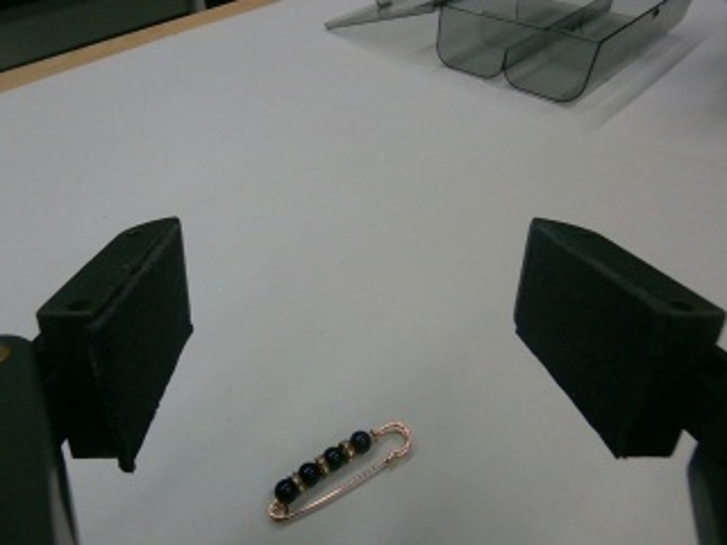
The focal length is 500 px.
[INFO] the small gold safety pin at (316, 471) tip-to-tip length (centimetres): 6
